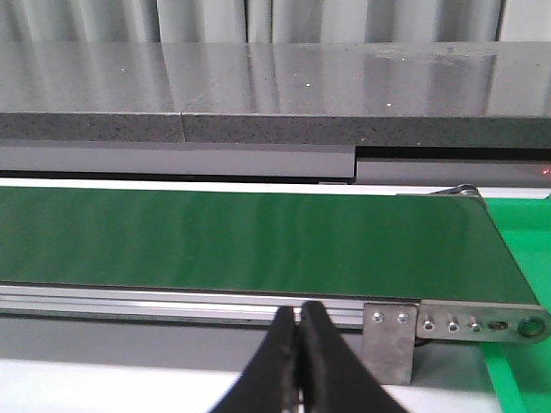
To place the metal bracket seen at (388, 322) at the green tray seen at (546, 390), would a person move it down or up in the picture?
down
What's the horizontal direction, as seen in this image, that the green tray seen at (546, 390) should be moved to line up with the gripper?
left
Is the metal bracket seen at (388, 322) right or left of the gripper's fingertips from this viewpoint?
right
